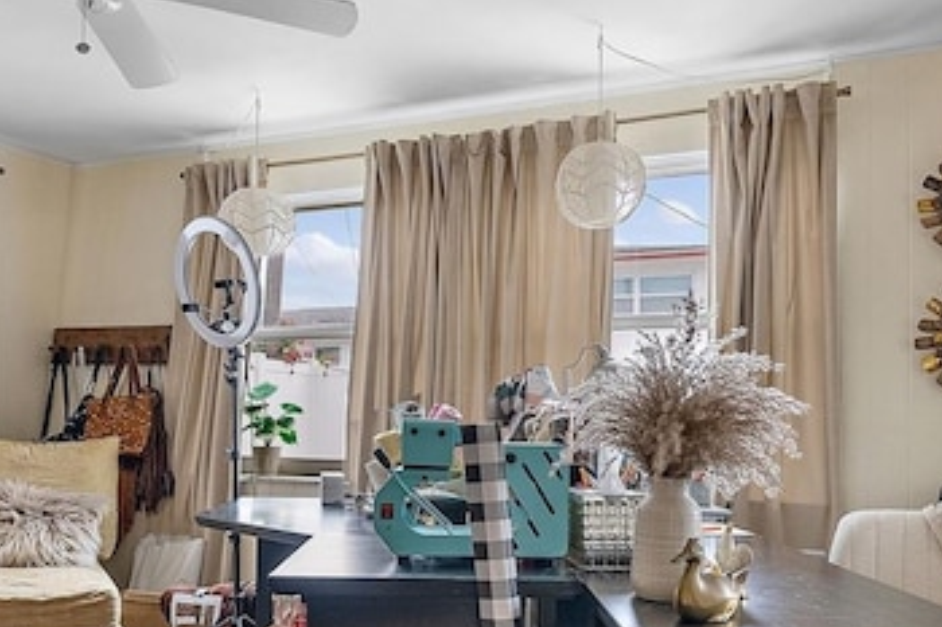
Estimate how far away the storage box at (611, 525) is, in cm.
198.2
